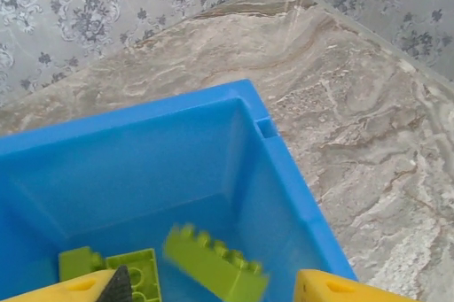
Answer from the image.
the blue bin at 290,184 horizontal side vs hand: Right.
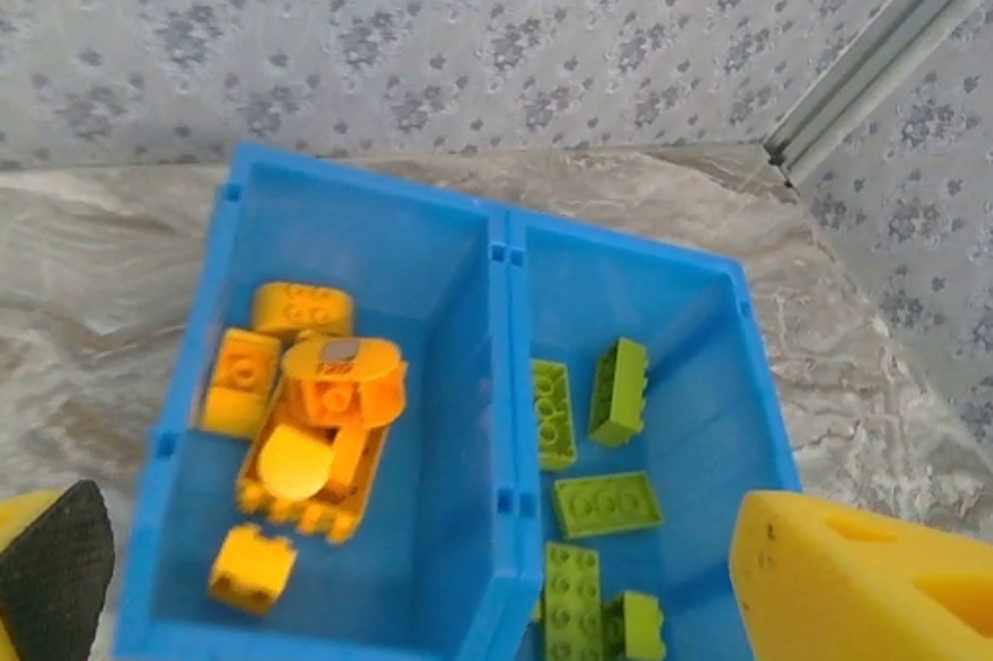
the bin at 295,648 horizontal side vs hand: Left.
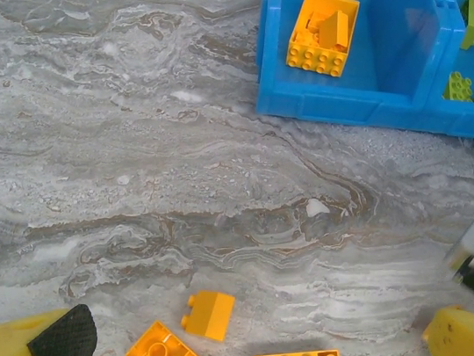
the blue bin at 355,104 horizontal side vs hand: Right.
